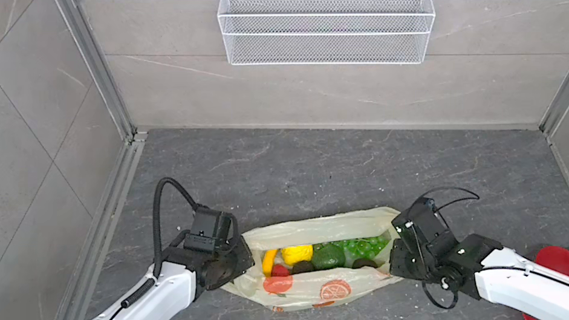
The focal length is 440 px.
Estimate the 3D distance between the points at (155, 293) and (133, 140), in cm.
79.5
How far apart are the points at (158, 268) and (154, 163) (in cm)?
63.2
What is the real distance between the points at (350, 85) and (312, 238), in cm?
46.9
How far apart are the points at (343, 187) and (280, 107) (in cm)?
29.2
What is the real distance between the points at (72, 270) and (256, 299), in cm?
49.2
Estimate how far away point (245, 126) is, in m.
1.25
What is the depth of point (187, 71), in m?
1.12
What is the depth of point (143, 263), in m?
0.98
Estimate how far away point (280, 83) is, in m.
1.16
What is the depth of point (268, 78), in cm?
115.1
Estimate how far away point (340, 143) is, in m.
1.21
